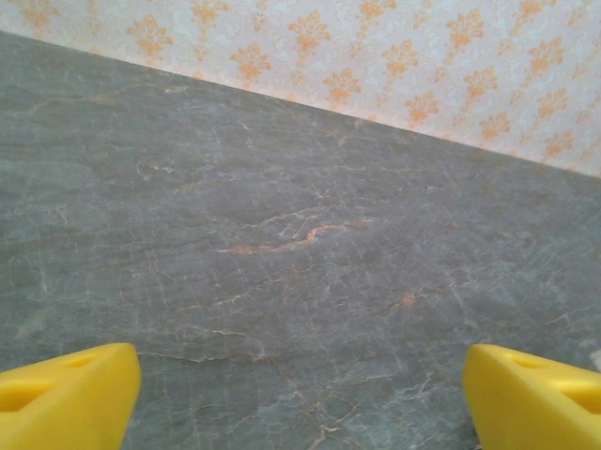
Estimate depth: the spot at pixel (109, 182). 351 mm
Determine whether the spot at pixel (496, 422) is located at a distance greater than 50 mm from the camera. (Y/N) Y
What's the length of the vector from the spot at pixel (380, 327) to the spot at pixel (449, 202)? 248 mm
If I'm looking through this camera, how far away is the spot at pixel (449, 202)? 496 mm
Estimate the distance that separates the spot at pixel (579, 59) and the spot at pixel (124, 20). 669 mm
When you look at this photo, can you tell me which of the two, the spot at pixel (380, 327) or the spot at pixel (124, 20), is positioned farther away from the camera that took it? the spot at pixel (124, 20)
How much distance separates the camera from the spot at pixel (516, 153)? 679 mm
